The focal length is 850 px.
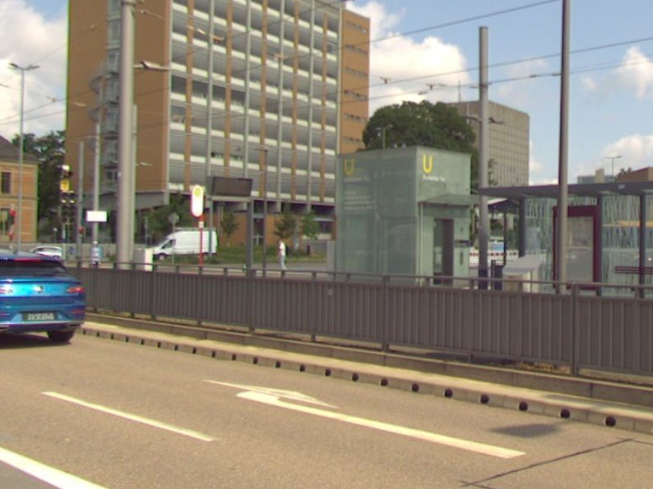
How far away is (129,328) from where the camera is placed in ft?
38.6

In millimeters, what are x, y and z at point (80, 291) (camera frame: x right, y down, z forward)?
(-2993, 558, 11261)

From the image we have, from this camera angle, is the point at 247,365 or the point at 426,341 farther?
the point at 247,365

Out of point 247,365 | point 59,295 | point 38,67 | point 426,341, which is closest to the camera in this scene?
point 426,341

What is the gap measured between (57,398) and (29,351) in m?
2.42

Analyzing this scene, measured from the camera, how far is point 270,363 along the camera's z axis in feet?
37.9

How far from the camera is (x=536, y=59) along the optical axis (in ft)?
71.2

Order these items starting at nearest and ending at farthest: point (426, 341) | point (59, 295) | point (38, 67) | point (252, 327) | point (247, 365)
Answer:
point (426, 341) → point (59, 295) → point (247, 365) → point (252, 327) → point (38, 67)

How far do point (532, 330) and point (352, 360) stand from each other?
280 centimetres

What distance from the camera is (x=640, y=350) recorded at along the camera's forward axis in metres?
7.94

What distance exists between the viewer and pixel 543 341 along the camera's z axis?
884 centimetres

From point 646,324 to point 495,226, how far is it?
18080 millimetres

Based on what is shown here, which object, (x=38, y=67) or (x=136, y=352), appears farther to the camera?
(x=38, y=67)

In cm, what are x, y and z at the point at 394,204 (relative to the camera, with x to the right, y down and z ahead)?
(214, -118, 2611)

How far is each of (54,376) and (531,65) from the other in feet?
49.4

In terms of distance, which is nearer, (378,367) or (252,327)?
(378,367)

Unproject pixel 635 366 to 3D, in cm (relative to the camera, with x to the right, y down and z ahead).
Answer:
(299, 116, 797)

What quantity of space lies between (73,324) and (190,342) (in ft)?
9.28

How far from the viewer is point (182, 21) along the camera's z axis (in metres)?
15.0

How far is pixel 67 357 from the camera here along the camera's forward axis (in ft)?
42.2

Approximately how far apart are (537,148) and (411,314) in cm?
1270

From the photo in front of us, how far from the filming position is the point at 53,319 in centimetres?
1111

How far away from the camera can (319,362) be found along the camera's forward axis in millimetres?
11282
